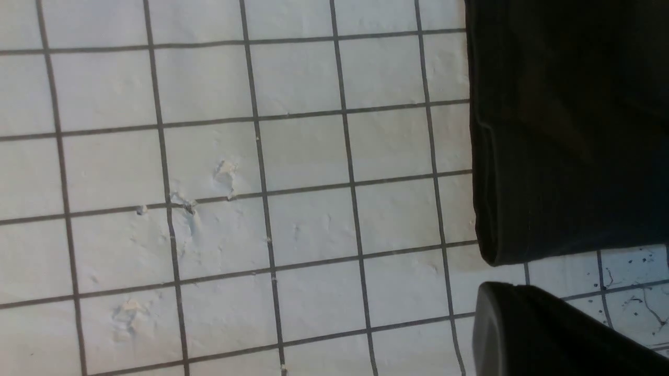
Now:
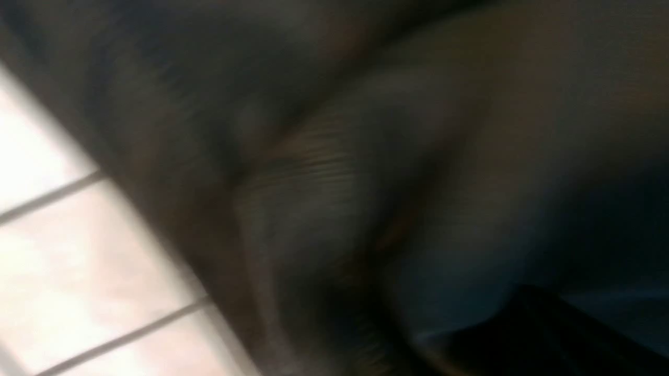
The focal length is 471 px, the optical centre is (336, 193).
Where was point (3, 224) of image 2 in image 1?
[386, 37]
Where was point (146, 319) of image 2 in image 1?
[422, 101]
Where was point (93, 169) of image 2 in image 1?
[427, 29]
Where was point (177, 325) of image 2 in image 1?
[433, 109]
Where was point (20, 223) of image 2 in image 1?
[392, 39]
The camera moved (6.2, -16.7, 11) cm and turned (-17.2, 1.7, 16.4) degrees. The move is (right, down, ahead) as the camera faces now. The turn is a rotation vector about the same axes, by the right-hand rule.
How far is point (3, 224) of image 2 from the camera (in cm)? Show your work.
Match in image 1: (386, 37)
Lens distortion: small
With the camera's turn undone = (386, 37) rotated by (17.2, -1.7, -16.4) degrees = (303, -149)
Shift in y = -149 - 224 = -373 px
Pixels from centre = -149 - 193 = -342 px
Depth = (focal length * move down - pixels from centre * move ahead) / shift = (471 * (-16.7) - (-342) * 11) / (-373) = (-7865.7 - (-3762)) / (-373) = -4103.7 / (-373) = 11.0 cm
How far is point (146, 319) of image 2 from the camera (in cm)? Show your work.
Match in image 1: (422, 101)
Lens distortion: small
With the camera's turn undone = (422, 101) rotated by (17.2, -1.7, -16.4) degrees = (363, -80)
Shift in y = -80 - 319 = -399 px
Pixels from centre = -80 - 193 = -273 px
Depth = (focal length * move down - pixels from centre * move ahead) / shift = (471 * (-16.7) - (-273) * 11) / (-399) = (-7865.7 - (-3003)) / (-399) = -4862.7 / (-399) = 12.2 cm
